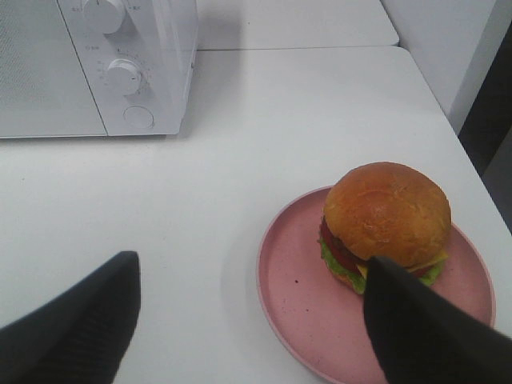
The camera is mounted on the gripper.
- What move in the plane perpendicular to the gripper's axis makes the tool tip face the pink plate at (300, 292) head-on, in centimetres? No need to be exact. Positive means right and down.
= 5, 16
- would 30 centimeters of forward travel leave the gripper short of the pink plate
Answer yes or no.
= no
- Robot, how far forward along the gripper's pointing direction is the burger from your fingertips, in centimetres? No need to be exact.
= 19
